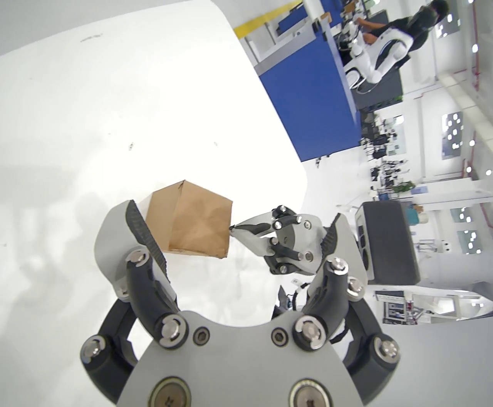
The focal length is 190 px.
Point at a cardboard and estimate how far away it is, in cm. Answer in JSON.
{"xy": [189, 219], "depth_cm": 21.1}
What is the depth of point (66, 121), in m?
0.191
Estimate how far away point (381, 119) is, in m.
5.400
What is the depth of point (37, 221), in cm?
16.8
